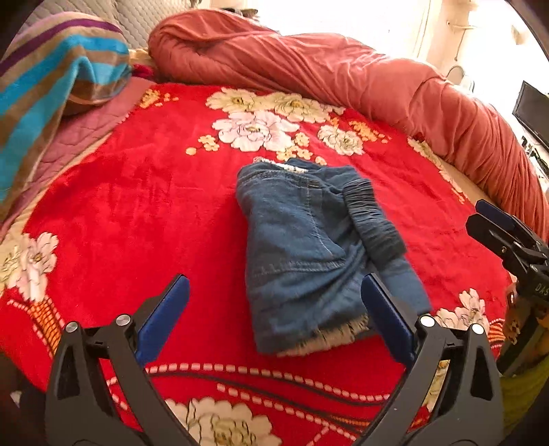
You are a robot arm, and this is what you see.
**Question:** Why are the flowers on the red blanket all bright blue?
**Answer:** They aren't blue; the flowers on the red blanket are mostly cream and pale pink.

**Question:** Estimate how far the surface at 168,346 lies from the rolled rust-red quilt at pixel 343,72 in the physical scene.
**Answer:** about 27.0 inches

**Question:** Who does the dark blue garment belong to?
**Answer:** I can't tell from the photo who owns the garment.

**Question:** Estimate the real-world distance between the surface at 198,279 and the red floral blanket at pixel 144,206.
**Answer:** about 4.6 inches

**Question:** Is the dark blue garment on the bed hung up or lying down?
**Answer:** Lying down, loosely folded

